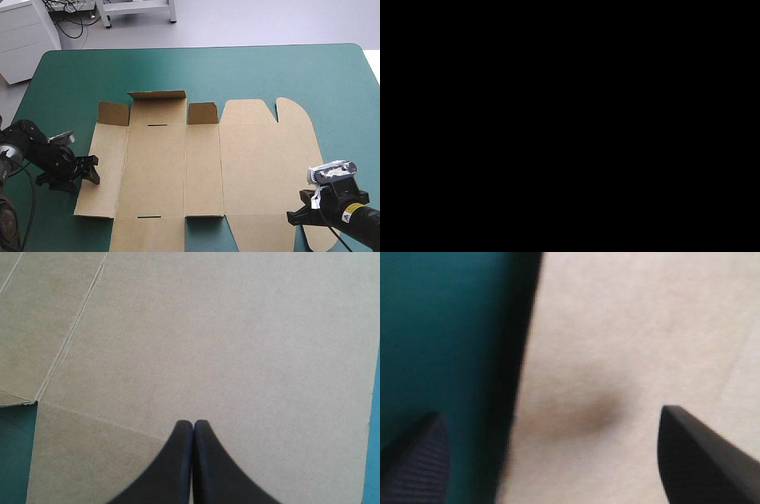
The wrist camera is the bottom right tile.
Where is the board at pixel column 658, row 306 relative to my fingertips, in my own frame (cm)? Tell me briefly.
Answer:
Should be 3.4 centimeters right, 3.5 centimeters up and 2.2 centimeters forward.
